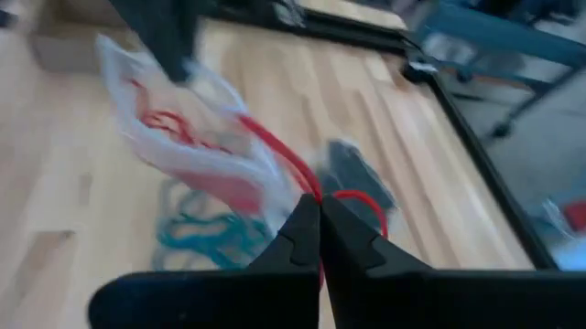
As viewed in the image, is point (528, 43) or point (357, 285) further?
point (528, 43)

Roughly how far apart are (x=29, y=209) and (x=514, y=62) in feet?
7.177

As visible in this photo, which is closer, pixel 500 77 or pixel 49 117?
pixel 49 117

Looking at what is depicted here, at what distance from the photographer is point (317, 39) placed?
595mm

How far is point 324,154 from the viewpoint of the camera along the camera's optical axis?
427 millimetres

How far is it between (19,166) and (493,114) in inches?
104.93

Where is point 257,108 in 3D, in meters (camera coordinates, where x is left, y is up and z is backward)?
(0.051, 0.081, -0.438)

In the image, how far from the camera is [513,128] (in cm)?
207.0

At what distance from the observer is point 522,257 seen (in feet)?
1.454

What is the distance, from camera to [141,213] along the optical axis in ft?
0.995

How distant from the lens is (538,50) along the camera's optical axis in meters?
1.447

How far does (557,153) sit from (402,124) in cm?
245.5

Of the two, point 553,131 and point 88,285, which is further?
point 553,131

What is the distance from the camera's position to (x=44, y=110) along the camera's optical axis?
1.088 feet

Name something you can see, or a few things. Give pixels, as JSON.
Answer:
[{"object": "red rubber bands", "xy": [307, 183]}, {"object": "bag", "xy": [183, 137]}, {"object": "strand", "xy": [276, 143]}]

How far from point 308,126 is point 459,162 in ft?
0.934

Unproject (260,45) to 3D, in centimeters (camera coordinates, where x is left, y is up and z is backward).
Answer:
(5.7, 21.0, -52.6)

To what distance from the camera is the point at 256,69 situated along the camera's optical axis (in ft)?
1.591
